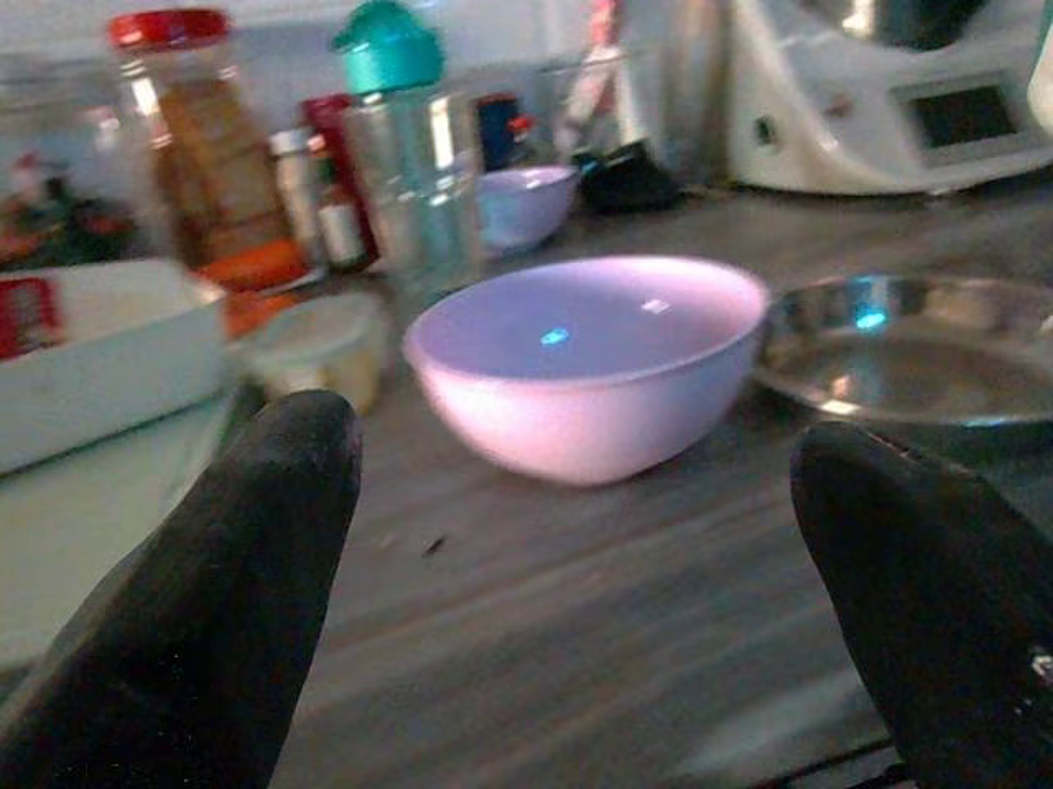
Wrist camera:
Point to a lilac bowl, then give the depth in meters.
583,360, 0.32 m
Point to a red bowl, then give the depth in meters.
This photo doesn't show any red bowl.
